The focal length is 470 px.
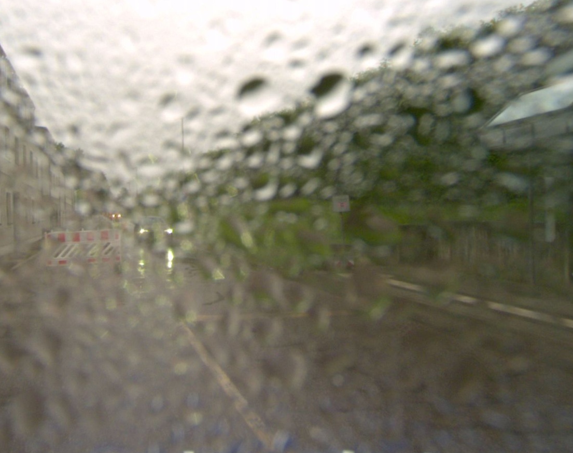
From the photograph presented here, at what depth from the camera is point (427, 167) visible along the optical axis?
1352cm

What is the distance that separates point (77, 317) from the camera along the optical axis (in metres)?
7.20

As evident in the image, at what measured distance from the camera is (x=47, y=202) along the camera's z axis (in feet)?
112

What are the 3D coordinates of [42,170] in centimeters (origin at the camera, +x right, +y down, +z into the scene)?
(-1647, -371, 2913)

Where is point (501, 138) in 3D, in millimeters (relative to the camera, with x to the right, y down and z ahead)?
(2856, -1226, 7298)

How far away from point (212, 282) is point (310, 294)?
8.70 ft

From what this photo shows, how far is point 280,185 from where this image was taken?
23.2m

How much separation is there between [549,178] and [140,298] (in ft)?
28.4

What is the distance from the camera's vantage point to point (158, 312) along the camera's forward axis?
7693 mm

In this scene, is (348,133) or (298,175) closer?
(348,133)

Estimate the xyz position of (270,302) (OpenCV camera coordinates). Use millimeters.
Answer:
(-382, 1419, 9015)

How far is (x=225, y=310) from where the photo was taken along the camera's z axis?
26.9ft

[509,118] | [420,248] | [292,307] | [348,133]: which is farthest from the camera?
[348,133]

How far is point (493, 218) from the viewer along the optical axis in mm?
11155

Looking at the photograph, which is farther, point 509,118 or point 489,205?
point 489,205

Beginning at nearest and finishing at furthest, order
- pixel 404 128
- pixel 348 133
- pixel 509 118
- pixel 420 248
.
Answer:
pixel 509 118 → pixel 420 248 → pixel 404 128 → pixel 348 133

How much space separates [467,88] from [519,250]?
419 centimetres

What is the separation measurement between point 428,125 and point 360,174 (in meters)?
4.02

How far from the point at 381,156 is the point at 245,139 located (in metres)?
12.6

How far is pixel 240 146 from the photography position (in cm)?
2707

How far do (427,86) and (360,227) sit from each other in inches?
161

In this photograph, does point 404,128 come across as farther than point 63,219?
No

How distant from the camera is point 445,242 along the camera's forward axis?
11329 mm
